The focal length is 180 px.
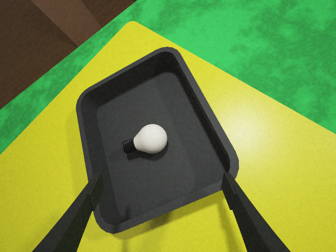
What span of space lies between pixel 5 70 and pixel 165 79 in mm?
2783

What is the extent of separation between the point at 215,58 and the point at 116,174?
0.691 ft

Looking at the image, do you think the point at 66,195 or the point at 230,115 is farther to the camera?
the point at 66,195

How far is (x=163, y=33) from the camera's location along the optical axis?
0.30 metres

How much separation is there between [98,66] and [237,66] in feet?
0.77

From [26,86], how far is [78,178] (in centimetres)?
223.6

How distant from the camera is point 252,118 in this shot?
21.0 centimetres

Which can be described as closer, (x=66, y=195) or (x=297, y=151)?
(x=297, y=151)

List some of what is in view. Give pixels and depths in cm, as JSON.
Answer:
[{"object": "bulb", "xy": [147, 140], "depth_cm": 20.0}, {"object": "tray", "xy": [163, 171], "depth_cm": 21.8}]

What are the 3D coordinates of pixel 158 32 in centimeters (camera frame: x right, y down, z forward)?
(-1.6, -15.9, 30.3)

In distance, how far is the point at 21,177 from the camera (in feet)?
0.94

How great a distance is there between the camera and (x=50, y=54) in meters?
1.98

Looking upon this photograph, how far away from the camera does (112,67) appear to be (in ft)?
1.00

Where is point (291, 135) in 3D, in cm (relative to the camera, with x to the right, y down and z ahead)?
(13.4, 1.0, 19.3)

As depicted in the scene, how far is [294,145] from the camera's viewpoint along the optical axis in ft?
0.62

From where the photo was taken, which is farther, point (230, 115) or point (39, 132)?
point (39, 132)

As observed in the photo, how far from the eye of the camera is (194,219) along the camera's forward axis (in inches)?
7.63

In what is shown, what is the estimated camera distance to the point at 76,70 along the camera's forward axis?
0.33 meters
